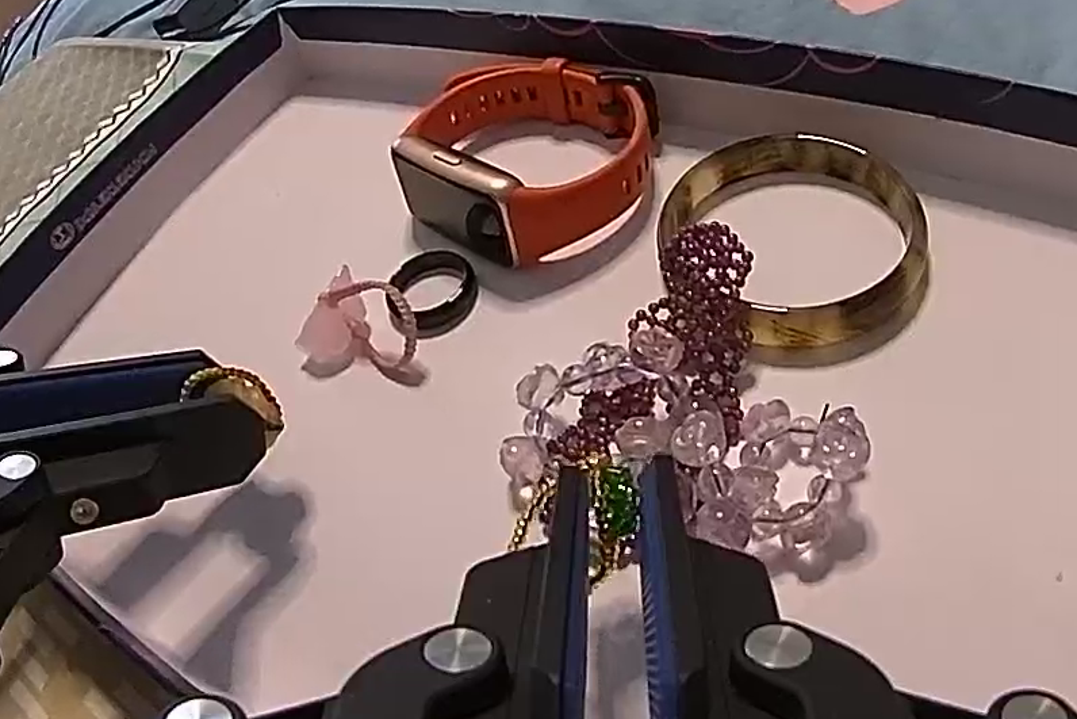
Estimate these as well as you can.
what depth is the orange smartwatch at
About 0.195 m
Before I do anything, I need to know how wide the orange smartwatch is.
About 0.066 m
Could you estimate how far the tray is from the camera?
About 0.137 m
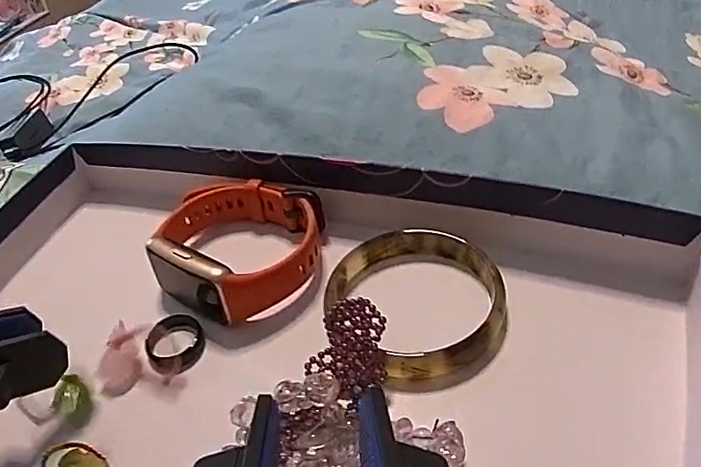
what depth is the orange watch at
About 0.187 m
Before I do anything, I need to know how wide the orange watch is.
About 0.070 m
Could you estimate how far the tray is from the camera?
About 0.144 m
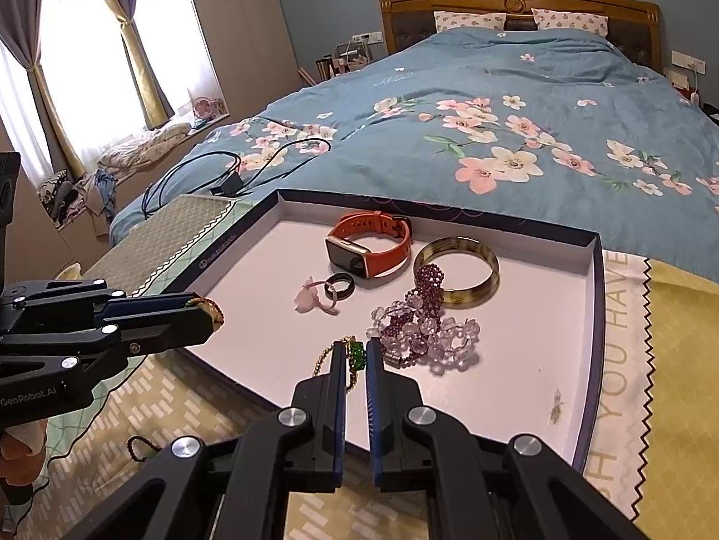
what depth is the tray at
About 0.169 m
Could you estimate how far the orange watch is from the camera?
About 0.252 m
